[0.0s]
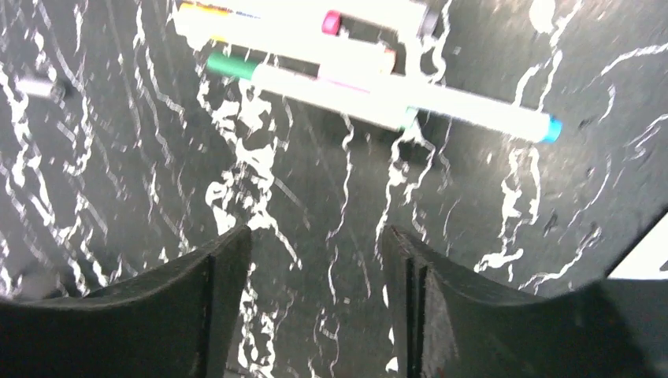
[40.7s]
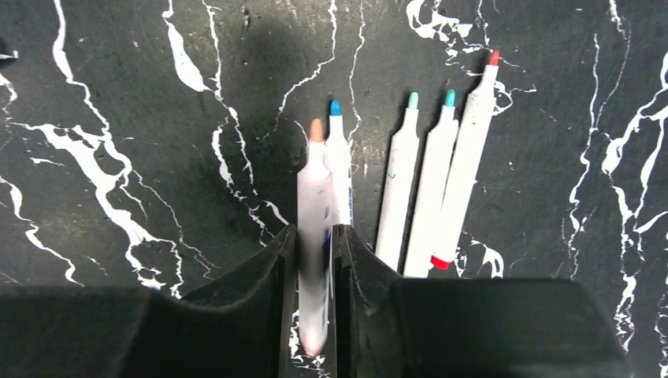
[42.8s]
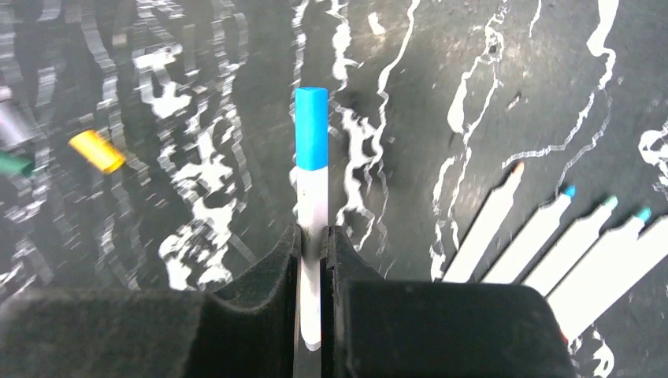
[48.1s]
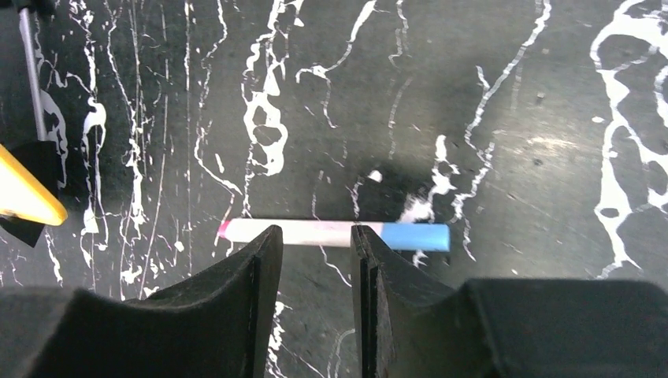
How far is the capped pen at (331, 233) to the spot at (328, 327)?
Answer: Approximately 2.2 inches
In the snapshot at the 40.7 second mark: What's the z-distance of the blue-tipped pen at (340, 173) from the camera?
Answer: Approximately 6.4 inches
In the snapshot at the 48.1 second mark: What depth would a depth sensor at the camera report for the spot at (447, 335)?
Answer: Approximately 1.7 inches
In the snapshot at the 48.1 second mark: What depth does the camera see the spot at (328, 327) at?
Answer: Approximately 7.5 inches
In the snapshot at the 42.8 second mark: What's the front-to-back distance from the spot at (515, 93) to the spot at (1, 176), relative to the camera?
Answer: Approximately 3.7 inches
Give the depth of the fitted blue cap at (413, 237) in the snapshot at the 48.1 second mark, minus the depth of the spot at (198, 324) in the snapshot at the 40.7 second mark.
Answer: 4.4 inches
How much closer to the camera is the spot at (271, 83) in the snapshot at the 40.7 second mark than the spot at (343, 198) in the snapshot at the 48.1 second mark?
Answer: 1.1 inches
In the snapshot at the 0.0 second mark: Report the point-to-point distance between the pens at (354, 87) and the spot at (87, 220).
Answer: Approximately 11.3 inches
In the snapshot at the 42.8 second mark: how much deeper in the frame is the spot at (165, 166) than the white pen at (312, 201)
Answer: Approximately 4.0 inches
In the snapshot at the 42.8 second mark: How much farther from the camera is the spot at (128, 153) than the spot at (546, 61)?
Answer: Approximately 2.7 inches
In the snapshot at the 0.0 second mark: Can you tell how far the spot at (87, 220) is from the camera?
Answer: Approximately 12.4 inches
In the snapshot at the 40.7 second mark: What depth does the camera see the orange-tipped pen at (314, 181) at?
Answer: Approximately 5.4 inches
